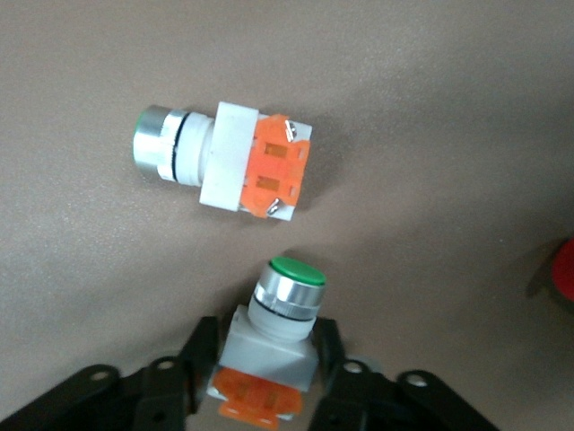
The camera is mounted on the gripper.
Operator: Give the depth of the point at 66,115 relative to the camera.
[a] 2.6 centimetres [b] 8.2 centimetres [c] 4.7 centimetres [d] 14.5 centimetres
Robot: d
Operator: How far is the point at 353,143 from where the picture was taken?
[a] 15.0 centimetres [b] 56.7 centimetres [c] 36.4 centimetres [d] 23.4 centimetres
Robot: a
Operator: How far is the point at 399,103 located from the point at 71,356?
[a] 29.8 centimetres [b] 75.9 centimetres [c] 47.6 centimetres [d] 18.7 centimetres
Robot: d
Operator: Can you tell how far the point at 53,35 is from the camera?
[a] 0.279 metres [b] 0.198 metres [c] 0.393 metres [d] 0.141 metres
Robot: d
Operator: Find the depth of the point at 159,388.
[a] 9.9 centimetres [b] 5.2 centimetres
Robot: a
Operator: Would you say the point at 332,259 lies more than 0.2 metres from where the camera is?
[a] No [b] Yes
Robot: a
